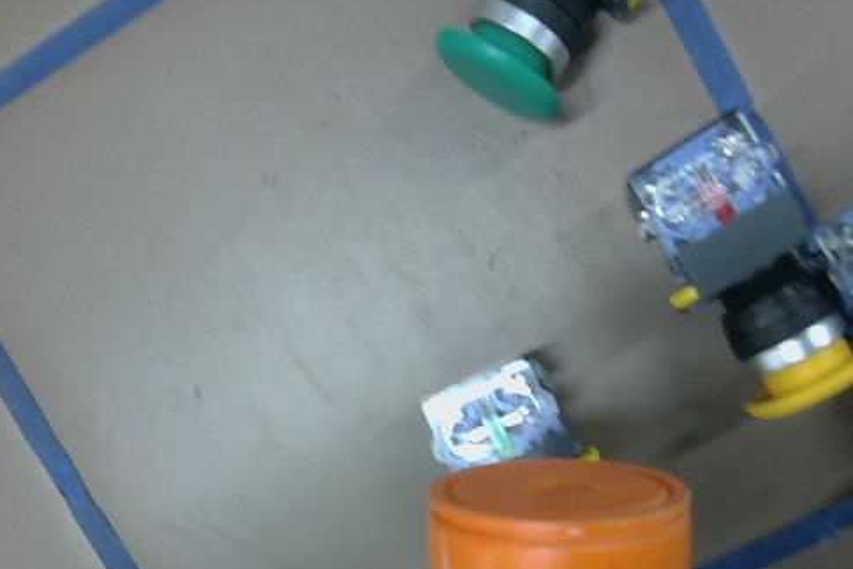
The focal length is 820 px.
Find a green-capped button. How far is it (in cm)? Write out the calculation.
Location: (496, 62)
Opposite edges: (441, 30), (561, 102)
Span in the image = √((561 - 441)² + (102 - 30)²) = 140 px
Real span ≈ 3.6 cm
Distance = focal length × real span / span in the image = 820 × 3.6 / 140 = 21.1 cm
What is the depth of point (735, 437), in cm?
24.8
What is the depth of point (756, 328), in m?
0.215
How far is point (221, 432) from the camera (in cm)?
26.2
